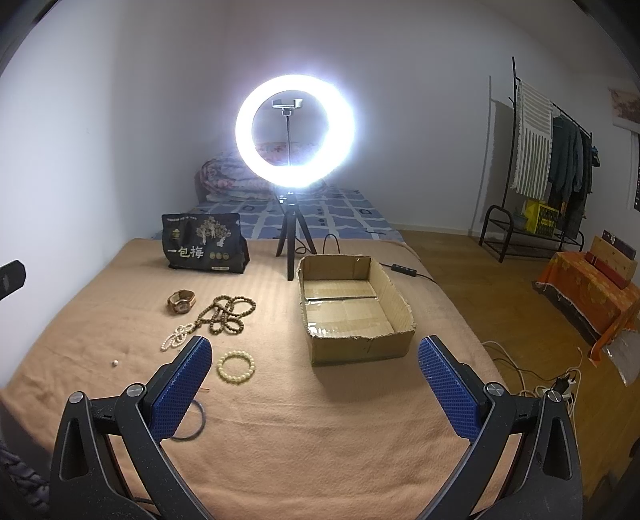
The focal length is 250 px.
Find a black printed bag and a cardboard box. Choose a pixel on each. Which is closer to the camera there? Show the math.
Black printed bag: pixel (205, 243), depth ~ 57.0 cm
Cardboard box: pixel (356, 318), depth ~ 44.9 cm
Depths: 44.9 < 57.0
Closer to the camera: cardboard box
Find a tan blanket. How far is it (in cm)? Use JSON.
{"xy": [301, 441], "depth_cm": 24.3}
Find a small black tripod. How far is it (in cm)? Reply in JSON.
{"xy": [292, 212], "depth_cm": 57.3}
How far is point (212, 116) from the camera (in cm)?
127.7
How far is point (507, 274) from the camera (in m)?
1.32
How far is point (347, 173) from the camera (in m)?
1.70
